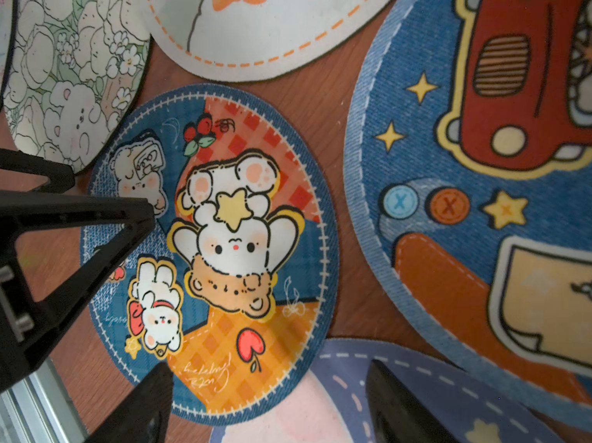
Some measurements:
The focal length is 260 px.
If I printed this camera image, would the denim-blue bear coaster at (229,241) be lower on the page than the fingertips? No.
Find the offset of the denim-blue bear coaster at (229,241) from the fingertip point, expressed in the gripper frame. The fingertips need to go 2.3 cm left, 2.2 cm up and 5.6 cm forward.
